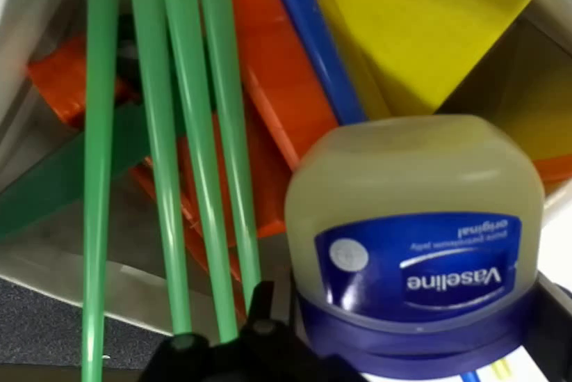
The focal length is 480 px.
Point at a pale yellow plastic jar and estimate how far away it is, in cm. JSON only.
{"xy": [413, 184], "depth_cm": 12.0}
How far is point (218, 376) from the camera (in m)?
0.109
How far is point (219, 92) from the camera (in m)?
0.137
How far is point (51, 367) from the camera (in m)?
1.634
